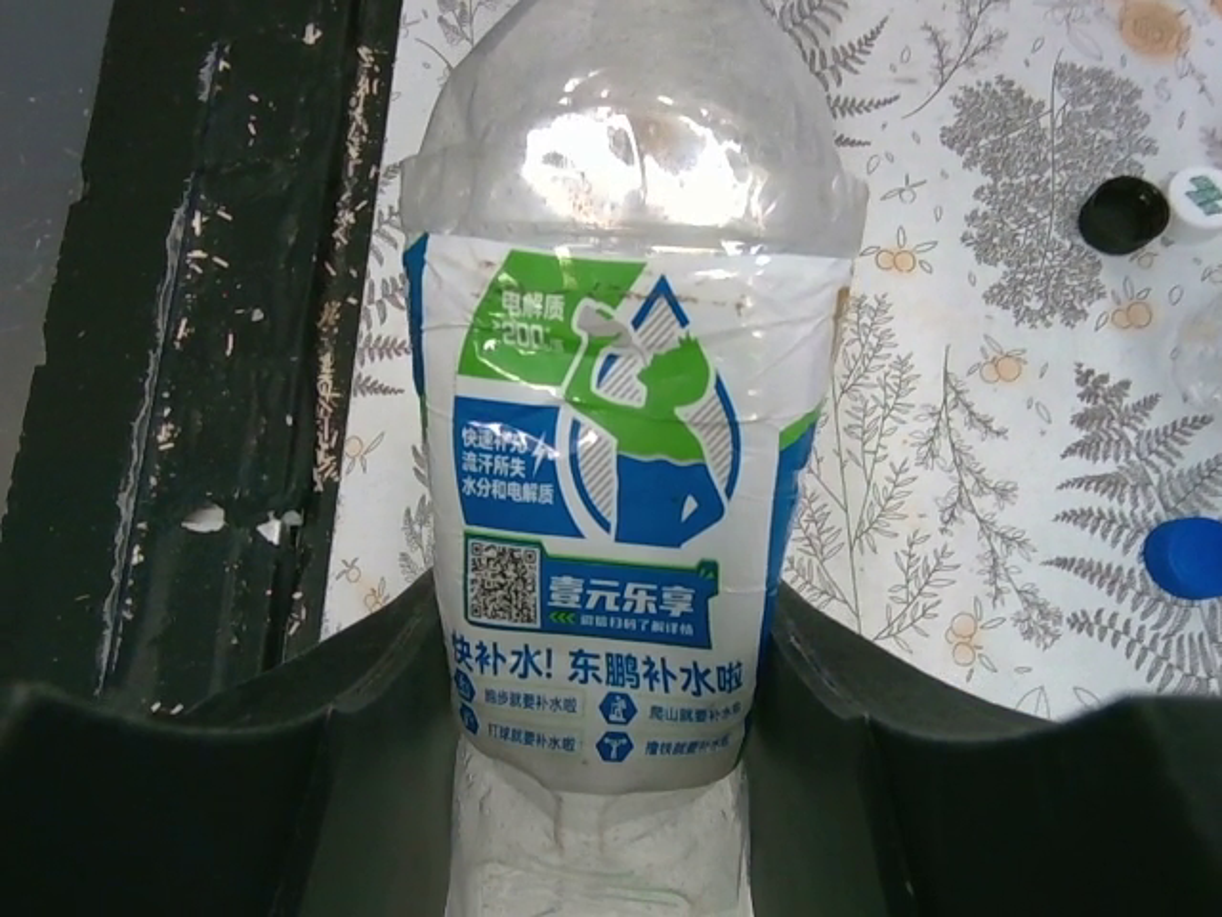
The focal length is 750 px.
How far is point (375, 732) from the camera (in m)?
0.072
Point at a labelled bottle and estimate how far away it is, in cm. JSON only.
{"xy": [611, 419], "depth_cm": 8.9}
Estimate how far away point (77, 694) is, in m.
0.289
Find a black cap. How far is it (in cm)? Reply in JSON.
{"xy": [1125, 214], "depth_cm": 30.6}
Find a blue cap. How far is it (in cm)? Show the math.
Location: (1184, 556)
Opposite edges: (1181, 518), (1181, 598)
Span in pixels = 598 - 518 = 80 px
Physical span ≈ 2.9 cm
Distance from the camera = focal length × physical span / span in pixels = 750 × 2.9 / 80 = 27.2 cm
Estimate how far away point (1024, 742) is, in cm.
4.2
